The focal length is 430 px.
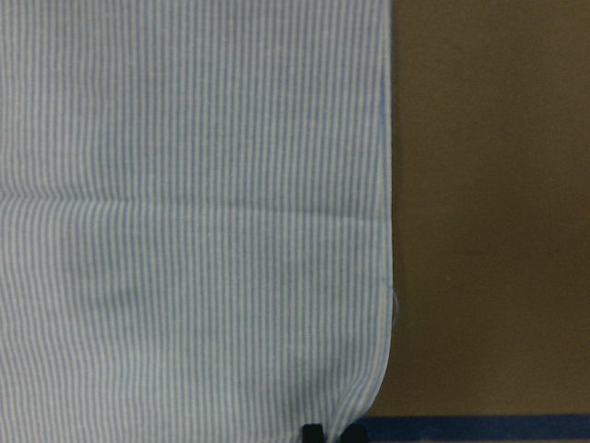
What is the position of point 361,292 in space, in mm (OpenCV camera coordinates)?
(23, 25, 147)

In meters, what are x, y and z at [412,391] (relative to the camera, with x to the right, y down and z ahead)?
(0.042, 0.061, 0.153)

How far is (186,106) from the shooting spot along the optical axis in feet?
0.46

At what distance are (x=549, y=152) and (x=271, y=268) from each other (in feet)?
0.33

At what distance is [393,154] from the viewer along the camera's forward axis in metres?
0.14

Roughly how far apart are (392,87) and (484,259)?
0.07m

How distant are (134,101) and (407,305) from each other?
11.5 centimetres

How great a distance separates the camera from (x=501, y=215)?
0.473 ft

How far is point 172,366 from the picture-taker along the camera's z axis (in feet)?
0.50

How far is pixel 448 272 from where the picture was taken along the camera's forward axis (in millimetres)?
147

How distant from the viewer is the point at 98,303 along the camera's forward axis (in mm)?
147

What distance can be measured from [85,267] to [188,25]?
87 mm

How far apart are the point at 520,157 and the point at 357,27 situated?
0.07 meters

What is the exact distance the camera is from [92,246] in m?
0.14

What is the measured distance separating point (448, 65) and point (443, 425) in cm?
12.5

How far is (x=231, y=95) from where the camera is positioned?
13.9 cm

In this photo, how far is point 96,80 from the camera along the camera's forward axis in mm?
139

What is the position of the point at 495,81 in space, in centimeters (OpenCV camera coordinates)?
(6.5, -4.5, 13.9)
